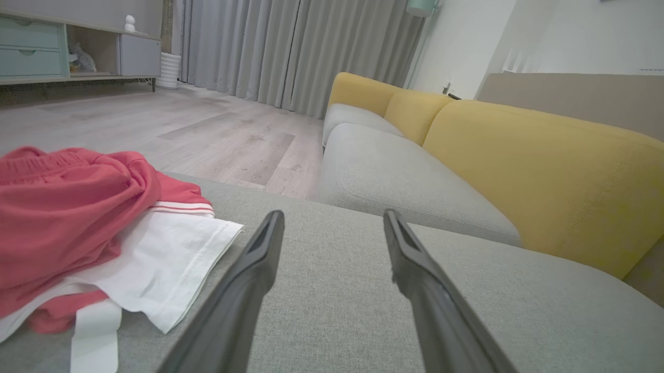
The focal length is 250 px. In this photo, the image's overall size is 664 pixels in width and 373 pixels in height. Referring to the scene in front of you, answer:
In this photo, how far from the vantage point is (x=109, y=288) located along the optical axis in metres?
0.179

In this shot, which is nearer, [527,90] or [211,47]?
[527,90]

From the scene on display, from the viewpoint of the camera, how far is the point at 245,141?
72.60 inches

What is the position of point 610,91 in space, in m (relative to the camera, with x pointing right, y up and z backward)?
(1.052, 0.405, -0.898)

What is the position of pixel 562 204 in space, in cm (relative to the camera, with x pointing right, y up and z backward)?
(63.3, -1.8, -67.8)

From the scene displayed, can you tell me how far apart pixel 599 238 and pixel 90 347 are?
99.2 cm

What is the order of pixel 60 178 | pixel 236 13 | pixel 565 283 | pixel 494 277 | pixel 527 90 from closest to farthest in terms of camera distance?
pixel 60 178 < pixel 494 277 < pixel 565 283 < pixel 527 90 < pixel 236 13

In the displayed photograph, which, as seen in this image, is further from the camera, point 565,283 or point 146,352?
point 565,283

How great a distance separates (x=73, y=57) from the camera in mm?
1704

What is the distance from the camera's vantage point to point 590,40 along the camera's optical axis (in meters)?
1.204

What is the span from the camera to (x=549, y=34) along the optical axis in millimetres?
1475

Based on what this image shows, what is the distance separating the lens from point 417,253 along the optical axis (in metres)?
0.082

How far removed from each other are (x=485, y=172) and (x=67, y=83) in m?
3.103

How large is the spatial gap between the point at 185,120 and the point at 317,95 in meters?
2.041

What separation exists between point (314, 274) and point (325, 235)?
83mm

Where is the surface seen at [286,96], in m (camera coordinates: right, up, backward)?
(-0.647, 1.420, -3.532)

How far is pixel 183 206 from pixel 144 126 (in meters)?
1.770

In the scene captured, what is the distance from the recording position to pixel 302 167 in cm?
168.5

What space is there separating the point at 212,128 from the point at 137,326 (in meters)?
2.023

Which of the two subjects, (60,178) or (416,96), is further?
(416,96)

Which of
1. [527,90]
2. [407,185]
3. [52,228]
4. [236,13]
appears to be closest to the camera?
[52,228]

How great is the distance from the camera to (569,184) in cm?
67.3

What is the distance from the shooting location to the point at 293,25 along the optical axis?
317.2 centimetres
